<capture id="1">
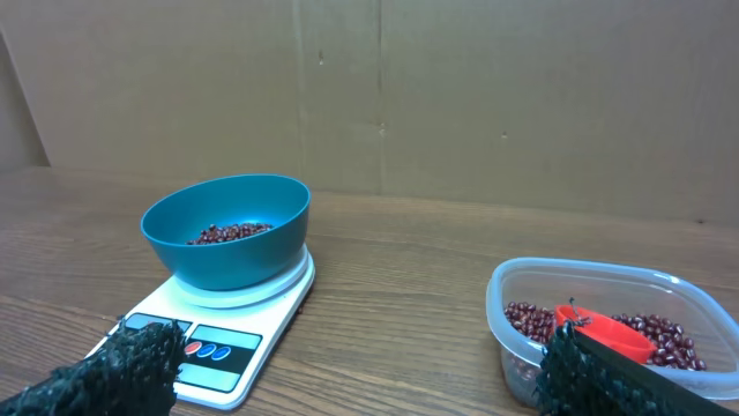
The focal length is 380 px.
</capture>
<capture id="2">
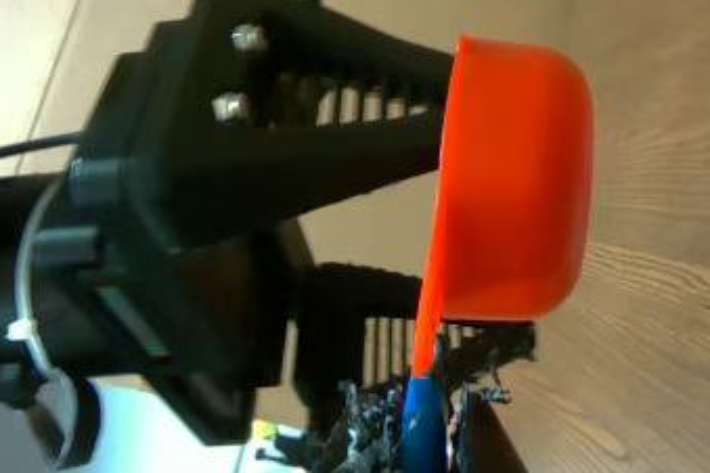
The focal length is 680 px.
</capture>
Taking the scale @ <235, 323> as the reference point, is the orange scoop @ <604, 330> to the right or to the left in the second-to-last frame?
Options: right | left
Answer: right
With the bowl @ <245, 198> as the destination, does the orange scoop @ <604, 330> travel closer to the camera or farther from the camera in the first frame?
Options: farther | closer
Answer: farther
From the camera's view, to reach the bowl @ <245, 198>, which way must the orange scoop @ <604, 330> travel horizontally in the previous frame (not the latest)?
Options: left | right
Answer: left
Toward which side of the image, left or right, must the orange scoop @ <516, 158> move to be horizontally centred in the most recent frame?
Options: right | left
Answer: left
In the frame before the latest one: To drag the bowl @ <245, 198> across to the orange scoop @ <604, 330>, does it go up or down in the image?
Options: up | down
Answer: down
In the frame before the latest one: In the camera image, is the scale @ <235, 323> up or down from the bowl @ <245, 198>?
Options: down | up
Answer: down
